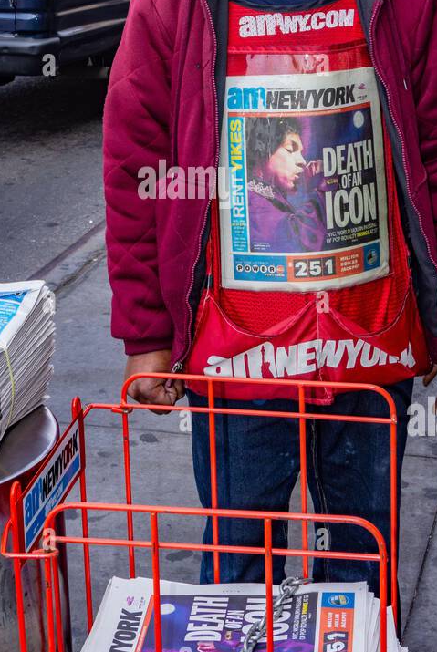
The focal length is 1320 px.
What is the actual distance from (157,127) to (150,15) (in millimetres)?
212

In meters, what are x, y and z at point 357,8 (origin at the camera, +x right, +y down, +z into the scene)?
(0.26, -0.59, 2.41)

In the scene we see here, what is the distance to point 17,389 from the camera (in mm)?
2226

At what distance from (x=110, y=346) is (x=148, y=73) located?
2.91 meters

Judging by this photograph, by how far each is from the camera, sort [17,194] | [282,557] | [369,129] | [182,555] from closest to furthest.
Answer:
[369,129] < [282,557] < [182,555] < [17,194]

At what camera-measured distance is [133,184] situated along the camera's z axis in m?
2.50

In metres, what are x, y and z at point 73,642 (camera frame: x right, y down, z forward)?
(-0.35, 0.76, 3.24)

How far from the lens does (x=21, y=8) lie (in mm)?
8289

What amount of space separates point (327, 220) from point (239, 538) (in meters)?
0.68

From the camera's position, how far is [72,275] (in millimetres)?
6177

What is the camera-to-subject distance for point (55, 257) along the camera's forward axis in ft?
21.2

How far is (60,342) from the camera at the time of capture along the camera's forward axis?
5.31m

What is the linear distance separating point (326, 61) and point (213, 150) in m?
0.26

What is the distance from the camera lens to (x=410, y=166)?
250cm

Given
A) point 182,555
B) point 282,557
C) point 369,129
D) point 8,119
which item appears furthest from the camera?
point 8,119

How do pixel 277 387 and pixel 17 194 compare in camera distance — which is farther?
pixel 17 194

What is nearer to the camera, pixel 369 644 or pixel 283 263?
pixel 369 644

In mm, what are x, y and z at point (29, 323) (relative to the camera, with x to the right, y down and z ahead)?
(-327, -5, 2284)

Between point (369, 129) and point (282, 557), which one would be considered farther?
point (282, 557)

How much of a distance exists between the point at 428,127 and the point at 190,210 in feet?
1.69

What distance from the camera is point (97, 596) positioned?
3.56 meters

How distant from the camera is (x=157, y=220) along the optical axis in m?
2.52

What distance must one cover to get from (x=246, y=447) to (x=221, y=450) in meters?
0.07
